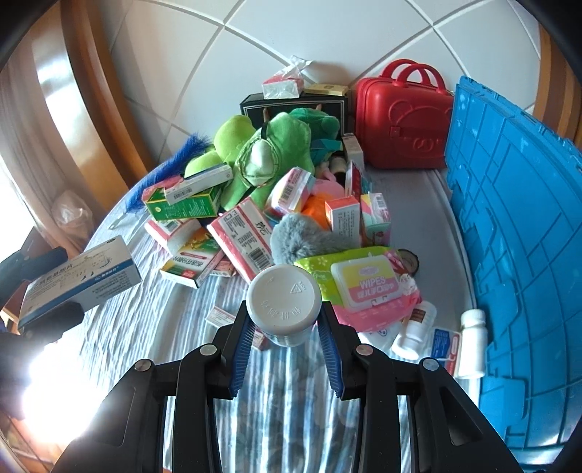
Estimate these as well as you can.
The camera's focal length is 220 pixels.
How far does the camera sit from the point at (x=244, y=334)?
Roughly 9.2 centimeters

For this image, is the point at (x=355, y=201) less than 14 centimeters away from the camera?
No

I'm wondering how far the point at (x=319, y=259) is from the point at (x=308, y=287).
Roughly 16.9 centimeters

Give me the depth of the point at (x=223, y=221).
Roughly 33.0 centimeters

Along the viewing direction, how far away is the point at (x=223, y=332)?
Roughly 9.0 centimeters

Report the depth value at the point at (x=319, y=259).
Roughly 26.7 centimeters

